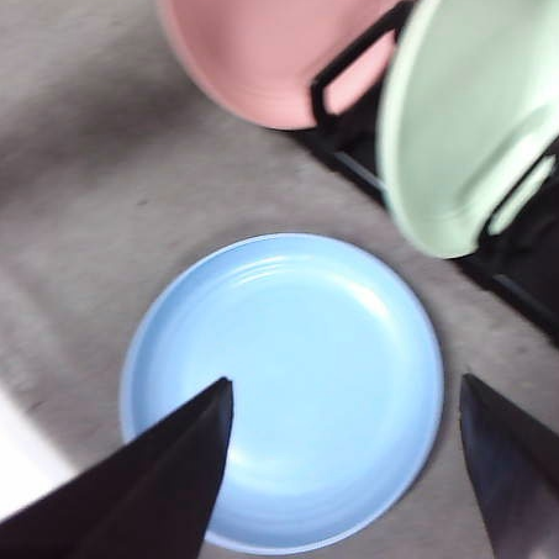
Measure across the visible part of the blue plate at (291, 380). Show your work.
Real span ≈ 20.2 cm
Opposite edges: (189, 269), (386, 510)
Span in the image = sqrt((386 - 189)^2 + (510 - 269)^2) = 311 px
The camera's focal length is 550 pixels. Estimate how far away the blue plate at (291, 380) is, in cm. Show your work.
Distance from the camera = focal length * real span / span in the image = 550 * 20.2 / 311 = 35.7 cm
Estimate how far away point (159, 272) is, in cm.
40.7
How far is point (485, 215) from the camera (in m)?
0.365
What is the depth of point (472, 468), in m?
0.110
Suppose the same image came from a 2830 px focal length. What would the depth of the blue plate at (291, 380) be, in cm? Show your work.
Distance from the camera = focal length * real span / span in the image = 2830 * 20.2 / 311 = 183.8 cm
